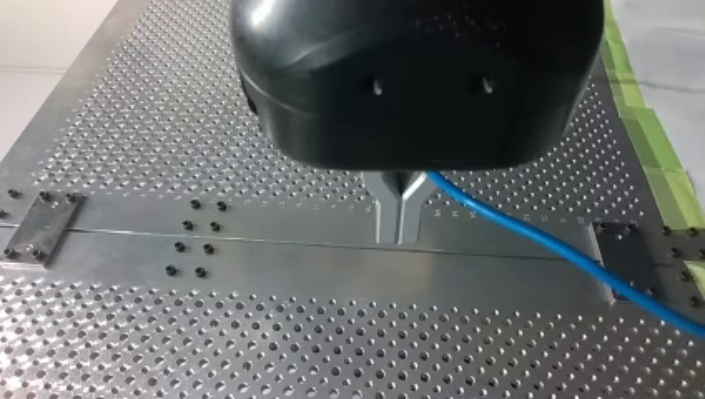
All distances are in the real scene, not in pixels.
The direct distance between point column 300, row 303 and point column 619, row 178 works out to 41.1 centimeters.
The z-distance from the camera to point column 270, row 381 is 44.7 centimeters.
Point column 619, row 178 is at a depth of 61.3 centimeters.
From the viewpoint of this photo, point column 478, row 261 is 53.4 centimeters away.
